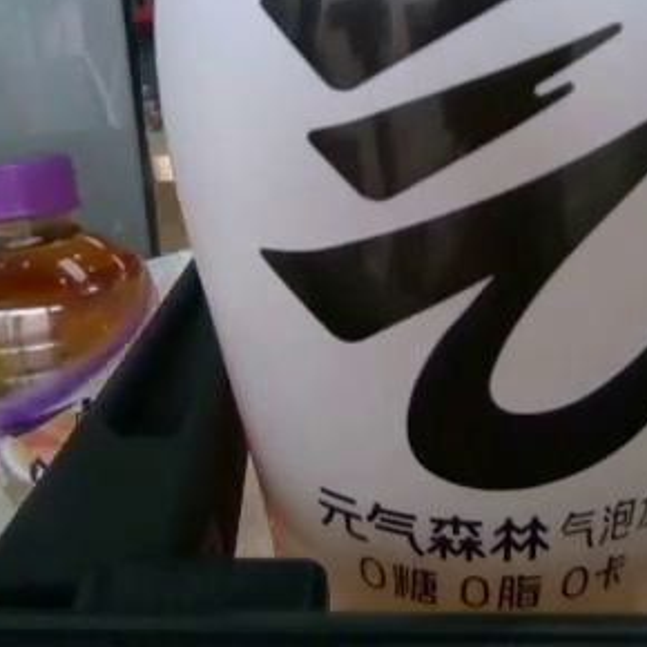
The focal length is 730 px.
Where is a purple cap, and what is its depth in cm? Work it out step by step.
Pixel: (25, 188)
Edge pixels: (21, 162), (30, 214)
Apparent size = √((30 − 21)² + (214 − 162)²) = 53 px
Real size ≈ 1.7 cm
Distance from the camera = focal length × real size / apparent size = 730 × 1.7 / 53 = 23.4 cm
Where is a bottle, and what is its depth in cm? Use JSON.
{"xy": [50, 308], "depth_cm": 21.9}
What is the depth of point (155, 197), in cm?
51.5
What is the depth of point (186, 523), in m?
0.070
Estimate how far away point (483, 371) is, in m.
0.068
